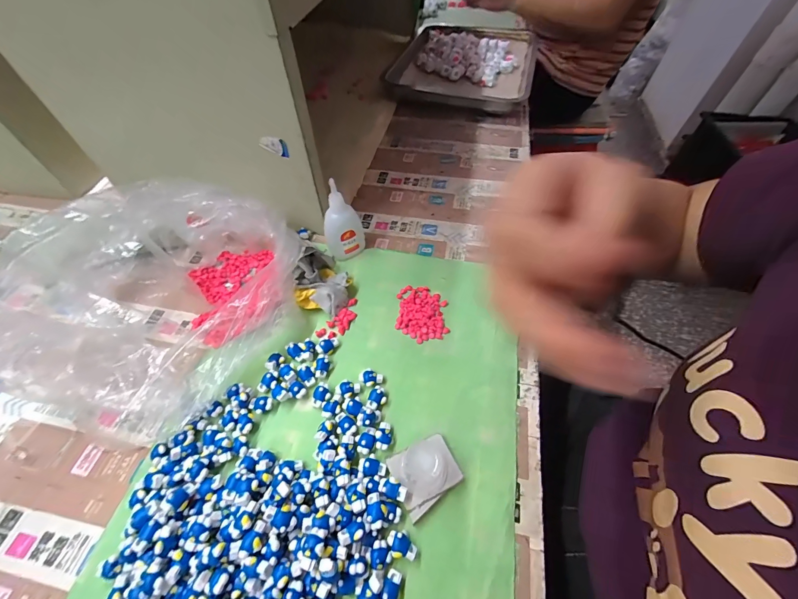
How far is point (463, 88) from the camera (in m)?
0.65
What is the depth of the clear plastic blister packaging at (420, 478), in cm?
25.1
